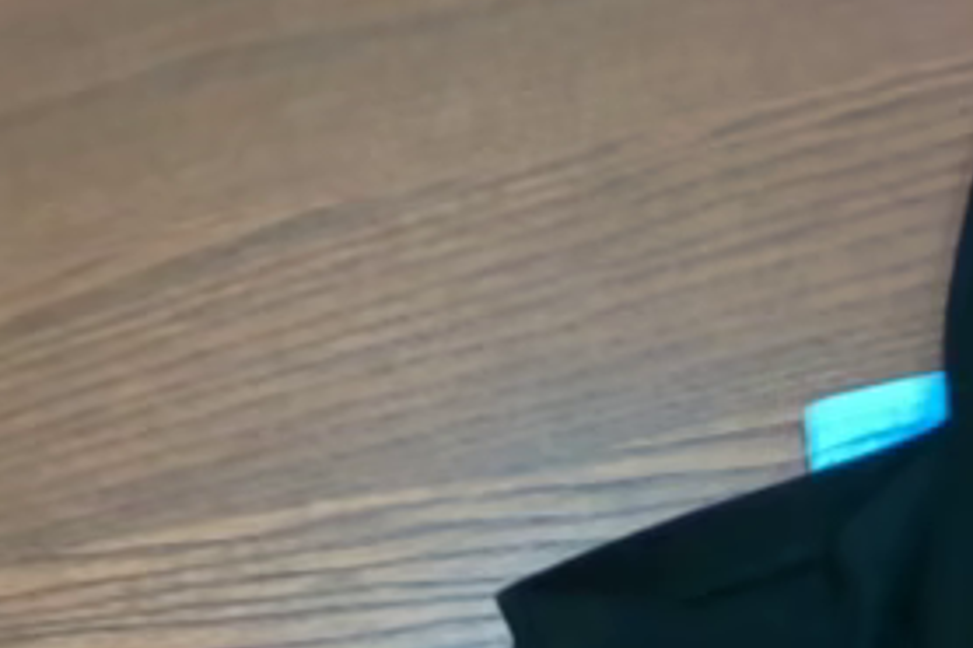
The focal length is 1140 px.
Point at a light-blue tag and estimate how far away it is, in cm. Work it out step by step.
Position in the image: (869, 415)
Edges: (808, 439), (947, 392)
Span in pixels = √((947 − 808)² + (439 − 392)²) = 147 px
Physical span ≈ 4.1 cm
Distance from the camera = focal length × physical span ÷ span in pixels = 1140 × 4.1 ÷ 147 = 31.8 cm
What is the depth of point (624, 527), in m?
0.329
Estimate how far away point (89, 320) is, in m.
0.417
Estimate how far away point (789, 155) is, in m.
0.385
